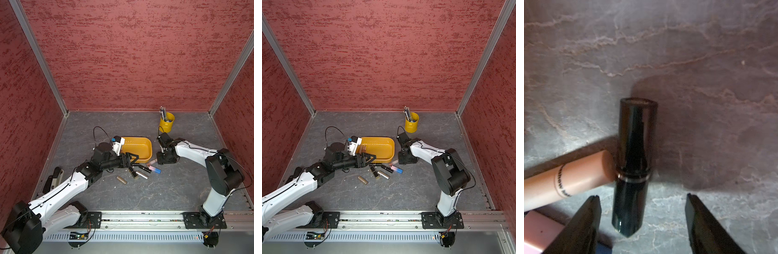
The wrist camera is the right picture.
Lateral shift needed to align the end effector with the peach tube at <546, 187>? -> 5.7 centimetres to the left
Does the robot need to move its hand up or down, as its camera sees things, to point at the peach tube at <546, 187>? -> Up
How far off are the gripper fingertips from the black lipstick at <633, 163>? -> About 3.0 centimetres
